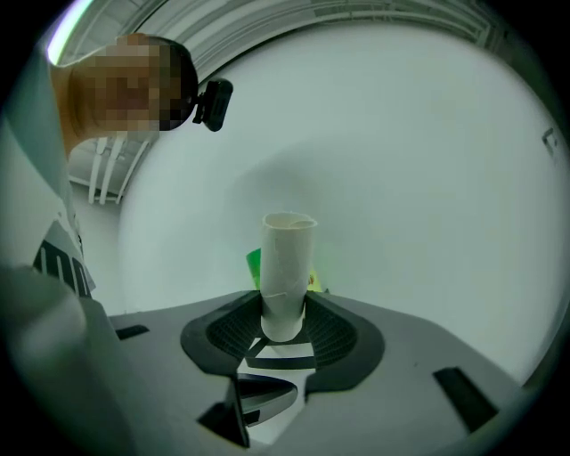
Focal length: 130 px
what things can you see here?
a gripper, a white tube, a person with a black device on their head, a white surface, some pipes overhead, and something green and yellow.
Using depth, how far is pixel (226, 159) from the empty cardboard tube at (286, 272)? Use a full sentence.
The empty cardboard tube at (286, 272) lies at a distance from pixel (226, 159) of about 37.8 cm.
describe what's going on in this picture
a fisheye view of a gripper holding a white tube in front of a plain white surface, with a person whose face is blurred out at the upper left.
Pixel (241, 150) from pixel (391, 138), distance? Tell me briefly.
The estimated distance from pixel (391, 138) to pixel (241, 150) is 36.2 cm.
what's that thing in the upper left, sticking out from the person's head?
a small black device on a headband
